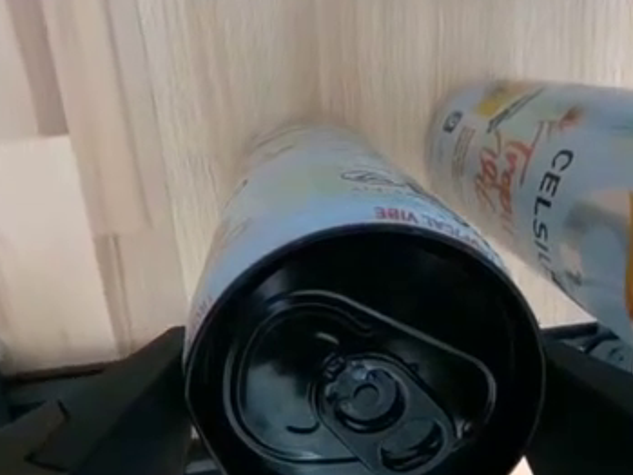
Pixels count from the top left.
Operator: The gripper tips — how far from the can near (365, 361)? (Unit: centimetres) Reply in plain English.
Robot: Distance from the fingertips to the can near (365, 361): 1.9 cm.
